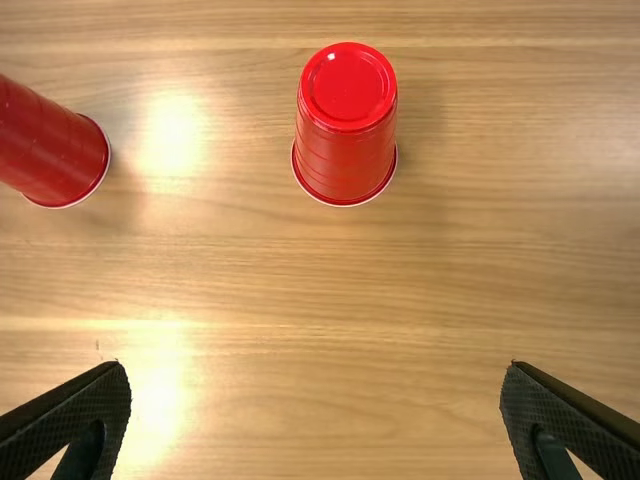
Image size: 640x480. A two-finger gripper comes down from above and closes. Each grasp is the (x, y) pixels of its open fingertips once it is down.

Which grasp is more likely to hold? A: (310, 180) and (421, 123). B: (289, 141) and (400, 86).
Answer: B

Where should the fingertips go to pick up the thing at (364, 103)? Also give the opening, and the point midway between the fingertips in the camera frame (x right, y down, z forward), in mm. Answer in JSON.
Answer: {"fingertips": [[284, 122], [407, 125]], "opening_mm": 86, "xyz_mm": [22, -83, 272]}

